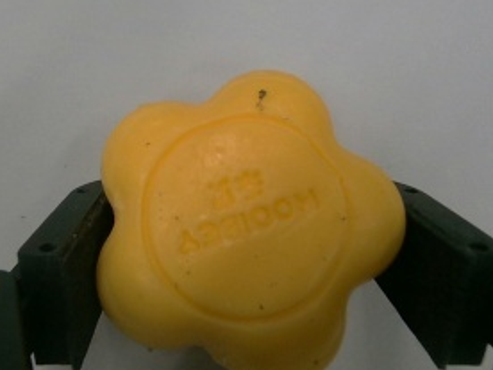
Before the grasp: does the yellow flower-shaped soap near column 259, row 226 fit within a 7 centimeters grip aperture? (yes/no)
Yes

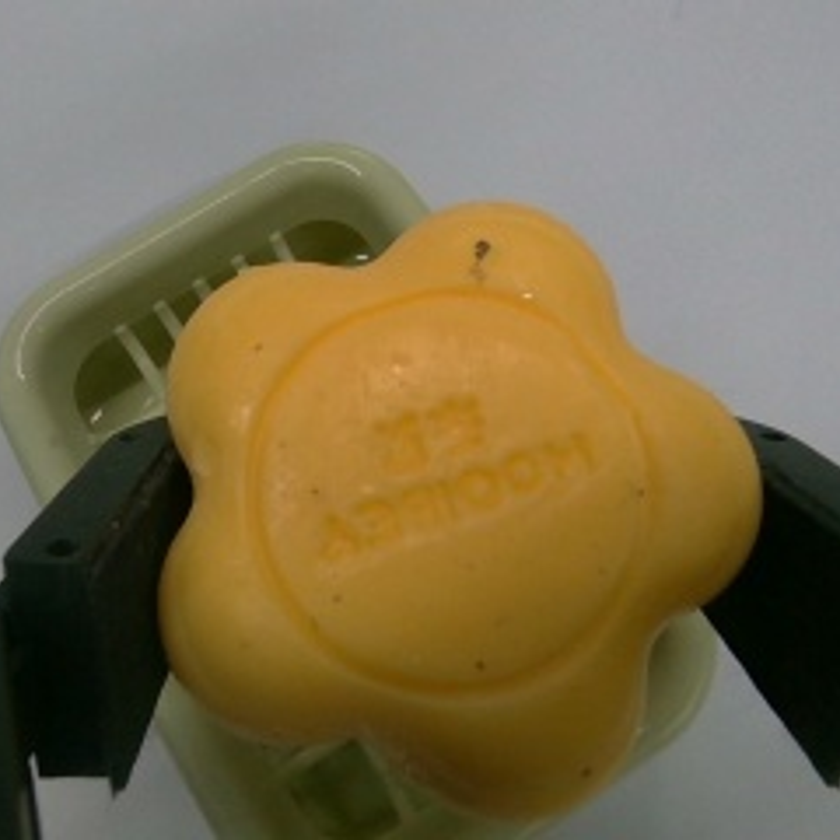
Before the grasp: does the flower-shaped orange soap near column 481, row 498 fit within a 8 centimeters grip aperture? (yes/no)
Yes

